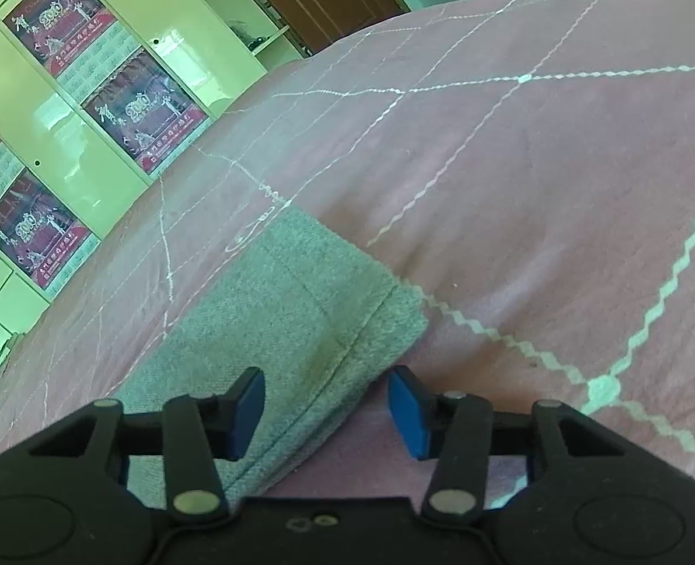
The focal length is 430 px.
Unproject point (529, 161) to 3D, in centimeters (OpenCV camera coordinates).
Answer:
(8.0, -5.2, 17.3)

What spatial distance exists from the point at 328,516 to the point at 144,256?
570 millimetres

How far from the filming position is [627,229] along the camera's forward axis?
0.120m

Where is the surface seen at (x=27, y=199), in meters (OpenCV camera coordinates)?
(-1.433, -0.371, 1.547)

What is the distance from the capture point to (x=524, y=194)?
0.164 m

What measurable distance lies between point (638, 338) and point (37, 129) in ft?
6.903

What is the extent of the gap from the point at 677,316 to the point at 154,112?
6.622 feet

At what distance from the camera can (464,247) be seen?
0.169 metres

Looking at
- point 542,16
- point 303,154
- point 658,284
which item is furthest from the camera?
point 303,154

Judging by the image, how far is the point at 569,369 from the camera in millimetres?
110

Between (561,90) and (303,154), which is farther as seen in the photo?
(303,154)

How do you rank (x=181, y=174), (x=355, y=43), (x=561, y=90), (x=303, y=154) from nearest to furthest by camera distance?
(x=561, y=90)
(x=303, y=154)
(x=355, y=43)
(x=181, y=174)

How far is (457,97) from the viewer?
0.837ft

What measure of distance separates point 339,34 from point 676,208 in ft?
8.762

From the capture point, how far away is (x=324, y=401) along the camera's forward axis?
0.466 ft

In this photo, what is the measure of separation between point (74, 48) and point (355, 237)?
6.471ft

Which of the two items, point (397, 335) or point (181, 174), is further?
point (181, 174)

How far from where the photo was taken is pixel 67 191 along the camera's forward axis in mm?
1632

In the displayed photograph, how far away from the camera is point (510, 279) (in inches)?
5.66

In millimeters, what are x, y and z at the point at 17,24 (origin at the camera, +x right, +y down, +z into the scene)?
(-1448, -1148, 1254)

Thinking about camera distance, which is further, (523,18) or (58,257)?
(58,257)

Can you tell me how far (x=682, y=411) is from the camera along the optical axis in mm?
81

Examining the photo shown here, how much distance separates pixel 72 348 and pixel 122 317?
0.172m
